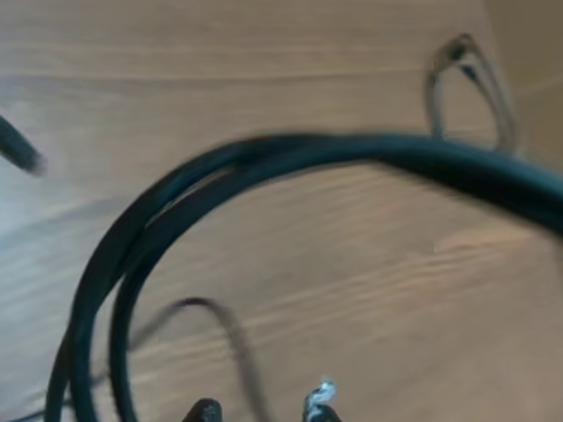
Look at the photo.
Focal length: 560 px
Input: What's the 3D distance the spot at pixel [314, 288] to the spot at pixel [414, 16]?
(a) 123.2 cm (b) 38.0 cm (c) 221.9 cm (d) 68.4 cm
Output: b
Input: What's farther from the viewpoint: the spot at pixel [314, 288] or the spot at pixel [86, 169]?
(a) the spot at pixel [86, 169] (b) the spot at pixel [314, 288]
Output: b
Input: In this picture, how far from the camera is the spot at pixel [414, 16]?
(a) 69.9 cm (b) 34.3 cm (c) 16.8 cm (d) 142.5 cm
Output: a
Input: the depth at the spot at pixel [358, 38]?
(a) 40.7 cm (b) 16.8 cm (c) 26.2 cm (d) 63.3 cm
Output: d
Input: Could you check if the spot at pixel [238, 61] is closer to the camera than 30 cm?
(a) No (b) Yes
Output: a
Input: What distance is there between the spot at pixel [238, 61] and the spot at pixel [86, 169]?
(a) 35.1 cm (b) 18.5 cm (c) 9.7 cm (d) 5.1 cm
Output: b
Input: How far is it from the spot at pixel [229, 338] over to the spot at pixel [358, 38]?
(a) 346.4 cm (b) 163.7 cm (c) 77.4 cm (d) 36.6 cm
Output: d
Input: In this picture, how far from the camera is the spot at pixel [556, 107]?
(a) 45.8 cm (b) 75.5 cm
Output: b
